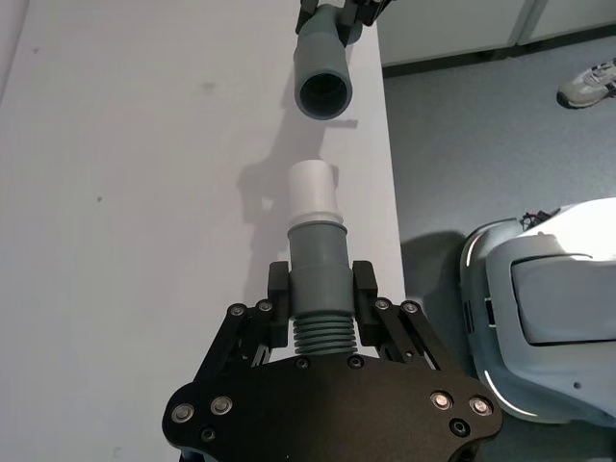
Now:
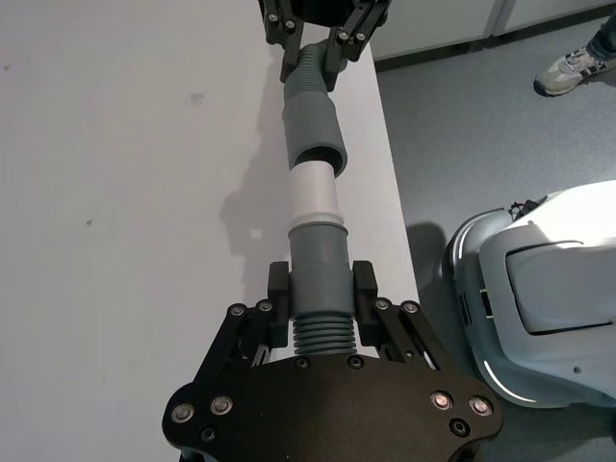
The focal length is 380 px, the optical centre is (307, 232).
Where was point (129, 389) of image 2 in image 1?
[125, 358]
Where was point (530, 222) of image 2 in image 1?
[540, 233]
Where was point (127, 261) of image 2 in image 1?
[132, 239]
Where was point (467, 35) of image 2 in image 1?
[490, 43]
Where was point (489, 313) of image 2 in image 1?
[492, 322]
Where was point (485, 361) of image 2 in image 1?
[486, 371]
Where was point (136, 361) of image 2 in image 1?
[133, 333]
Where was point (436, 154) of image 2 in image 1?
[451, 161]
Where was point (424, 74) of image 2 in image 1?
[445, 80]
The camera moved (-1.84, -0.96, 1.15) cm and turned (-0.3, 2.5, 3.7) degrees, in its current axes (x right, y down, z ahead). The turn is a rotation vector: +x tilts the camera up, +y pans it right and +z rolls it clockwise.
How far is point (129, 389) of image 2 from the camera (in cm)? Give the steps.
Match in image 1: (125, 358)
Lens distortion: small
Without the rotation = (125, 358) rotated by (0.3, -2.5, -3.7) degrees = (113, 371)
Disparity in y = 371 - 389 = -18 px
Pixels from centre = 371 - 232 = 139 px
Depth = (focal length * move down - pixels from centre * move ahead) / disparity = (380 * (-0.96) - 139 * 1.15) / (-18) = (-364.8 - 159.85) / (-18) = -524.65 / (-18) = 29.1 cm
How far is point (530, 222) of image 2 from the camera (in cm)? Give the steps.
Match in image 1: (540, 233)
Lens distortion: small
Without the rotation = (540, 233) rotated by (0.3, -2.5, -3.7) degrees = (517, 217)
Disparity in x = 517 - 530 = -13 px
Pixels from centre = 517 - 307 = 210 px
Depth = (focal length * move right - pixels from centre * move ahead) / disparity = (380 * (-1.84) - 210 * 1.15) / (-13) = (-699.2 - 241.5) / (-13) = -940.7 / (-13) = 72.4 cm
